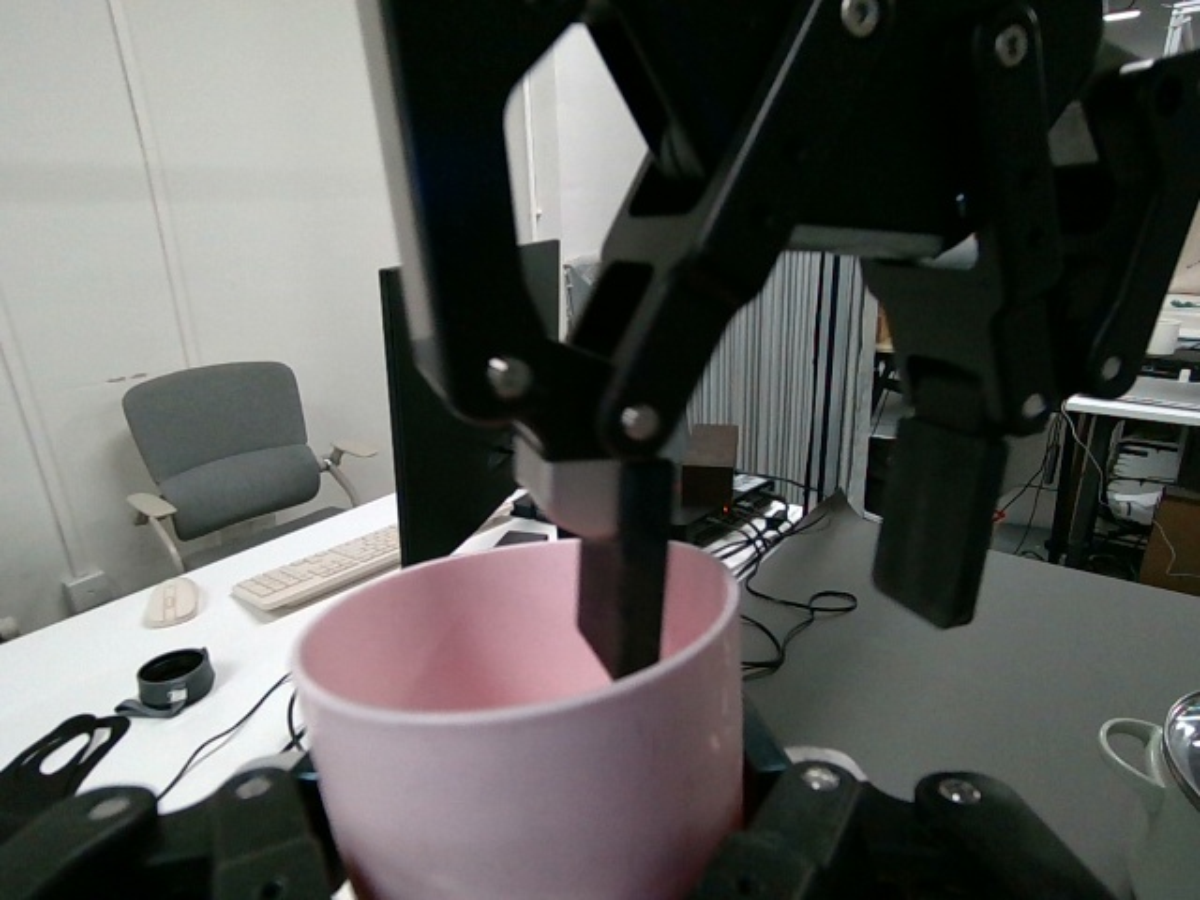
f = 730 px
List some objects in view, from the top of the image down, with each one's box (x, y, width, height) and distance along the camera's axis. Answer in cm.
- black monitor: [379, 240, 182, 326], 81.2 cm
- gray office chair: [122, 362, 253, 212], 199.0 cm
- brown box: [681, 424, 58, 84], 115.3 cm
- white keyboard: [231, 525, 168, 86], 106.9 cm
- white computer mouse: [144, 576, 57, 52], 100.8 cm
- black tape roll: [116, 649, 100, 69], 79.4 cm

